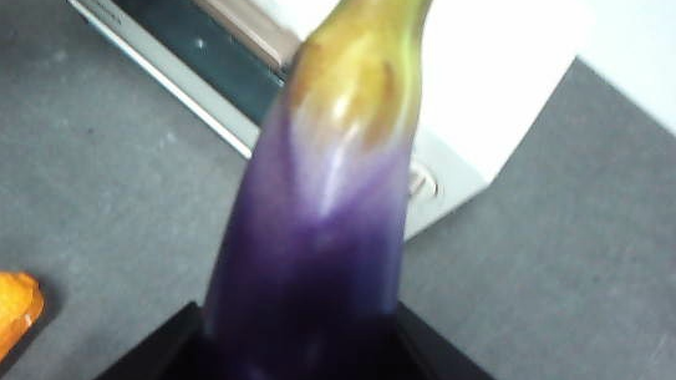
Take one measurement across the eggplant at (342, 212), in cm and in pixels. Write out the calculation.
Actual span ≈ 3.0 cm
Opposite edges: (236, 199), (405, 220)
Span in the image = √((405 − 236)² + (220 − 199)²) = 170 px
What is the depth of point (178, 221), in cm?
47.9
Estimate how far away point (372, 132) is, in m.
0.092
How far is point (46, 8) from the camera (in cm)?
52.4
